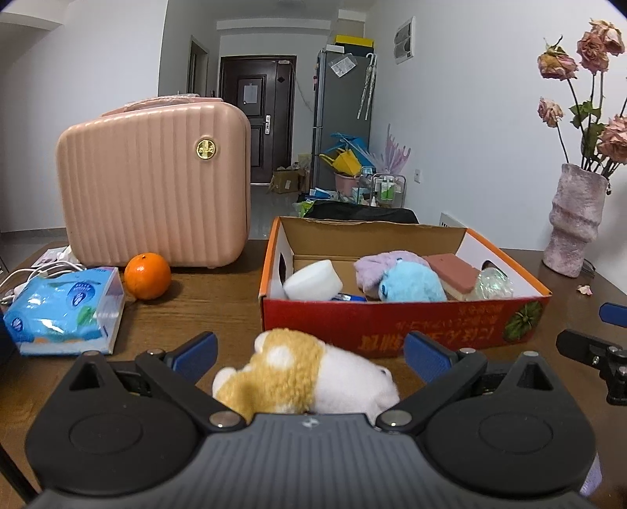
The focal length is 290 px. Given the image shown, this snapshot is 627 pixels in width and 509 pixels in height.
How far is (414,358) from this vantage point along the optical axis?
124 millimetres

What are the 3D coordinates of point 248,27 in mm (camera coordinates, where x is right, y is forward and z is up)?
(-939, 3229, 3468)

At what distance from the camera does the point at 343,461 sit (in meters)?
0.05

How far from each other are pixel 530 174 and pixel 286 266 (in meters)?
0.97

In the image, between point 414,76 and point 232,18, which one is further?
point 232,18

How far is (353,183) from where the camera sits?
244.4 centimetres

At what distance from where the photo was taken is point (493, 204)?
1035mm

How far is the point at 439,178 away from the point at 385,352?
4.858ft

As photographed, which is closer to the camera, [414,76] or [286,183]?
[414,76]

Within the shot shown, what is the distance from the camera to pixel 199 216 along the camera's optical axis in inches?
14.40

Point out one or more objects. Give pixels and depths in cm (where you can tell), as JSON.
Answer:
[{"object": "shiny clear ball", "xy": [494, 282]}, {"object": "yellow-and-white plush toy", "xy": [306, 376], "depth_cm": 19.3}, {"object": "pink hard case", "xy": [153, 188], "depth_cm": 33.9}, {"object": "white sponge", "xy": [314, 281], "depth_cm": 30.6}, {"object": "pink block", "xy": [451, 270], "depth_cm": 38.6}, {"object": "blue plush", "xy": [412, 282], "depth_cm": 30.9}]

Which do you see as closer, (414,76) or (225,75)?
(414,76)

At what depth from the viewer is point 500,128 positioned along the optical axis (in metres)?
0.93

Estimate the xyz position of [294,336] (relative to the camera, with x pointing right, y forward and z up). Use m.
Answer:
(-0.013, 0.215, -0.056)

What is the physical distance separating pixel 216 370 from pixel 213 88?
445.3 centimetres

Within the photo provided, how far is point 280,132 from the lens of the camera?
4289mm

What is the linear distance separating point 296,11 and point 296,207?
2891 millimetres

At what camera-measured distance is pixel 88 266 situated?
377mm
